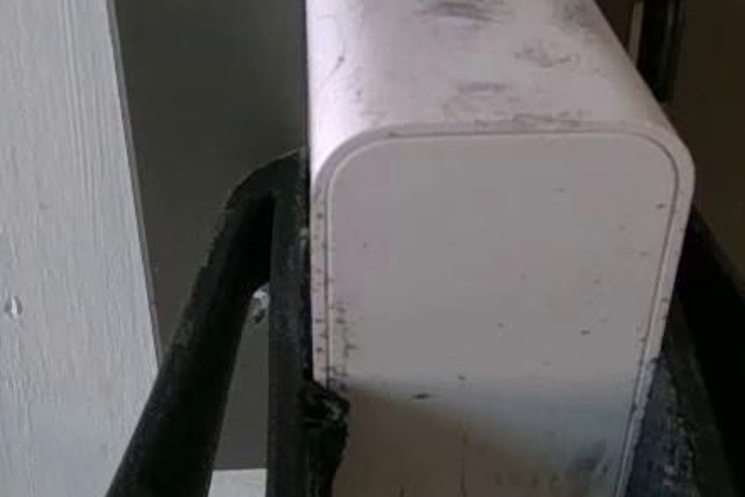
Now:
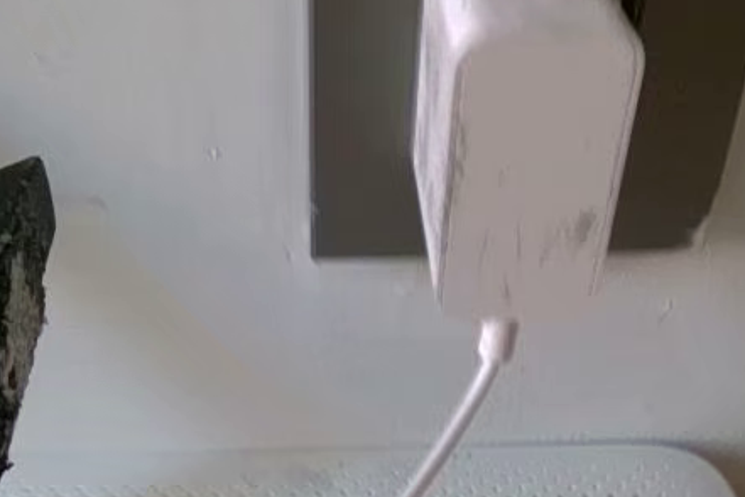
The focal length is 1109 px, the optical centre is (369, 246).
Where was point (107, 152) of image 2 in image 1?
out of view
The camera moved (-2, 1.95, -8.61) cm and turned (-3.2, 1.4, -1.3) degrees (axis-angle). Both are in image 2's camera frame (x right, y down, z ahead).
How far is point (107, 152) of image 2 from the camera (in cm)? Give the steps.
Same point in image 1: out of view, so can't triangulate
Estimated depth ≈ 23.7 cm
